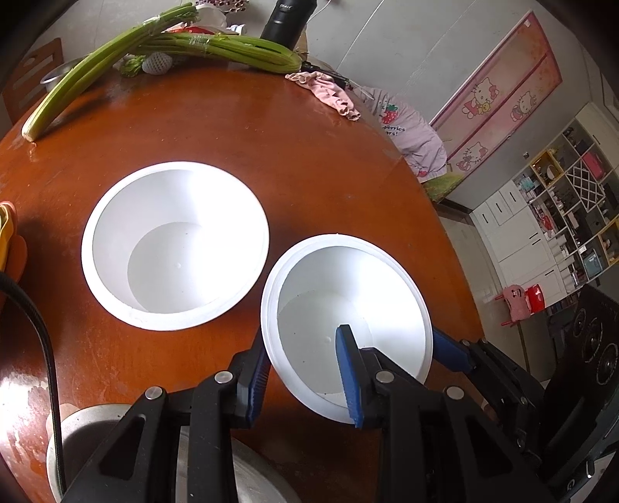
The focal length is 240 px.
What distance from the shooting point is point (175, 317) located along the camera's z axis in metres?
0.090

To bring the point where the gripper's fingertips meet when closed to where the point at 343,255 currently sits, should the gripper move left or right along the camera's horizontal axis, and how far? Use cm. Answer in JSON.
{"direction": "right", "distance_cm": 2.3}

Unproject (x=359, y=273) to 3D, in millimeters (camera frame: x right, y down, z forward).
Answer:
(35, 2, 157)

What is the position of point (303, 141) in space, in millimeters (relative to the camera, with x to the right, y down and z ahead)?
(-5, -174, 287)

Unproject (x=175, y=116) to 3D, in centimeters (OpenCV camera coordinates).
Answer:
(-16.8, -19.7, 22.1)

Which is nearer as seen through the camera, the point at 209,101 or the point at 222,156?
the point at 222,156

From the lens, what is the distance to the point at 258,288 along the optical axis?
169 mm

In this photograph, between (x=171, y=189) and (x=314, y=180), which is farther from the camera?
(x=314, y=180)

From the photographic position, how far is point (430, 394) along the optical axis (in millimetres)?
70

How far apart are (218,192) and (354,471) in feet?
0.723

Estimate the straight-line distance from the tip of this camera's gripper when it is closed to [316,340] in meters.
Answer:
0.025

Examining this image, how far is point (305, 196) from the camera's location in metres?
0.235

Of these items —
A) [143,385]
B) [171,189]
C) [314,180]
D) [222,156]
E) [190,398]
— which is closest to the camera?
[190,398]

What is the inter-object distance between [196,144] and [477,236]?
313.7 centimetres

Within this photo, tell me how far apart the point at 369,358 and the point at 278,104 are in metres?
0.391

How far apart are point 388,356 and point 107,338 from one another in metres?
0.184

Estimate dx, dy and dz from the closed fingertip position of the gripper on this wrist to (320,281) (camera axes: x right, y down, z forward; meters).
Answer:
(0.009, -0.027, 0.030)

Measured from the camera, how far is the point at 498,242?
83.70 inches

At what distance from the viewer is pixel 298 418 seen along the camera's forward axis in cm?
13.6

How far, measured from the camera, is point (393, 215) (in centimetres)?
28.7

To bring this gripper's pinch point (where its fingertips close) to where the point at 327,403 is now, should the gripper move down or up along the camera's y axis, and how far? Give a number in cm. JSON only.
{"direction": "down", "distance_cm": 2.3}

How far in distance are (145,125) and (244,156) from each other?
0.463ft

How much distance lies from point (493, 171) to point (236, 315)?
8.723 feet

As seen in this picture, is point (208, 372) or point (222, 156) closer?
point (208, 372)

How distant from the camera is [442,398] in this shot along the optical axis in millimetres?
64

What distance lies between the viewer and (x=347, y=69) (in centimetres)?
82.6

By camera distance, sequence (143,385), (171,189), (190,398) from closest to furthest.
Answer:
1. (190,398)
2. (143,385)
3. (171,189)
